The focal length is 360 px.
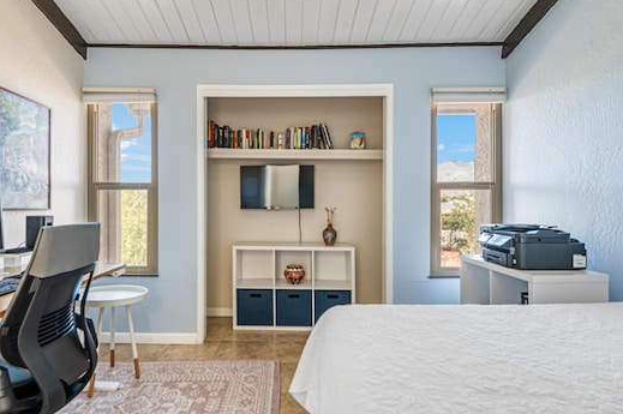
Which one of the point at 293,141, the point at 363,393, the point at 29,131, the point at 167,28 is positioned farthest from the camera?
the point at 293,141

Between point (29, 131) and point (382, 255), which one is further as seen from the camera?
point (382, 255)

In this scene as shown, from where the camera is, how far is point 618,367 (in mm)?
930

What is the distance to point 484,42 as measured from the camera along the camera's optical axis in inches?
119

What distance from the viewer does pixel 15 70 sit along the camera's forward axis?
7.16 ft

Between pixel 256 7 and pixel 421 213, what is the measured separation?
203 centimetres

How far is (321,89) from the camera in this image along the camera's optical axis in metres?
3.01

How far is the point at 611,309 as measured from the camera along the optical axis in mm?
1503

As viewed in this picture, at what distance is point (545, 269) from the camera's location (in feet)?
6.55

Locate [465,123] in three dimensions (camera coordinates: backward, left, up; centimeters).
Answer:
(-313, -130, 72)

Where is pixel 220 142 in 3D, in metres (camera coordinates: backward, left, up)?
(-3.32, 0.86, 0.61)

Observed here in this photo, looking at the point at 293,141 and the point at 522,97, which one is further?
the point at 293,141

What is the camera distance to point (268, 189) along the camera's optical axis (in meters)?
3.48

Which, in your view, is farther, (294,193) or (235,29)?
(294,193)

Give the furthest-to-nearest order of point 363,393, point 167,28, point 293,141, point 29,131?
point 293,141 > point 167,28 > point 29,131 > point 363,393

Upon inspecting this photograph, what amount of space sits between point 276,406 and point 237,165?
91.8 inches

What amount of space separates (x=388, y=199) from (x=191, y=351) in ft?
6.61

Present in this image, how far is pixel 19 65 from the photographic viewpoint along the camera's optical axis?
222 centimetres

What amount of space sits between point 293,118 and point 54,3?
2106mm

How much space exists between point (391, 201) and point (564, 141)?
47.7 inches

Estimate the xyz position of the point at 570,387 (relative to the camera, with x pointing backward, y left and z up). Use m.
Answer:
(-0.82, -0.57, -0.40)

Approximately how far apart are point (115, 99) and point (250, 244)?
1703 millimetres

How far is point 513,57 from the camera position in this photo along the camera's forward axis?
2941 mm
